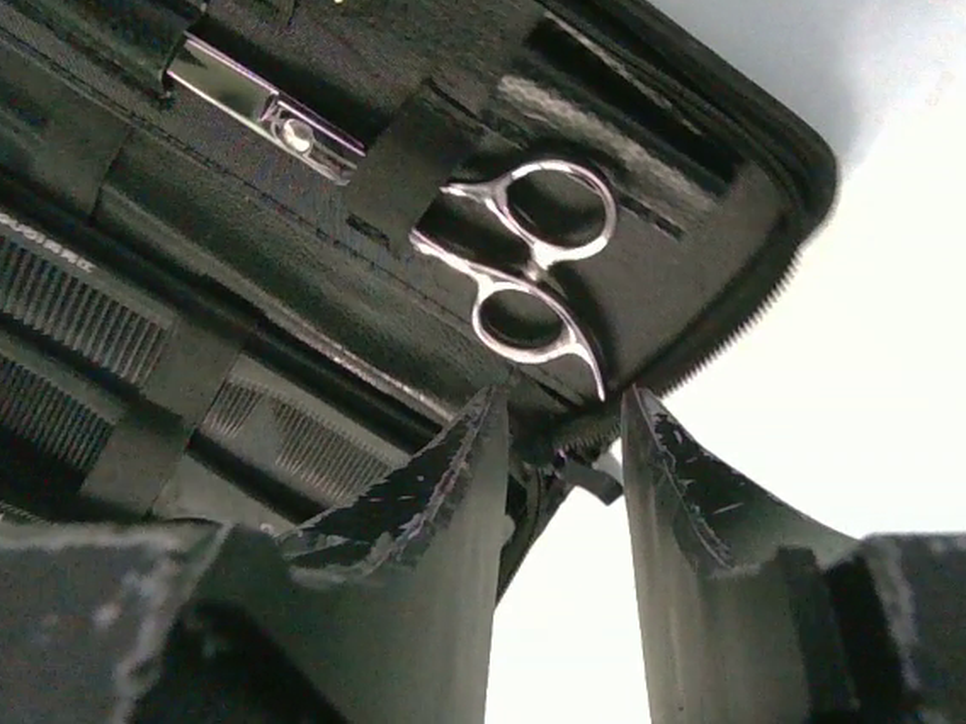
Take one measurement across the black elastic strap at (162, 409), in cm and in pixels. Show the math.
Actual size ~ 1.9 cm
Edge pixels: (141, 397), (194, 429)
Size in the image = sqrt((194 - 141)**2 + (429 - 397)**2) = 62 px
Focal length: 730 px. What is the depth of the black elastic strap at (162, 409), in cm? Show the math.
Distance from the camera = focal length * actual size / size in the image = 730 * 1.9 / 62 = 22.4 cm
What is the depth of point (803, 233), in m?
0.17
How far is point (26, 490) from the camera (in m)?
0.25
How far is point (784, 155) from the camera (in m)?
0.16
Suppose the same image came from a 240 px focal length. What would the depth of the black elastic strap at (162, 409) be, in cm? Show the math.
Distance from the camera = focal length * actual size / size in the image = 240 * 1.9 / 62 = 7.4 cm
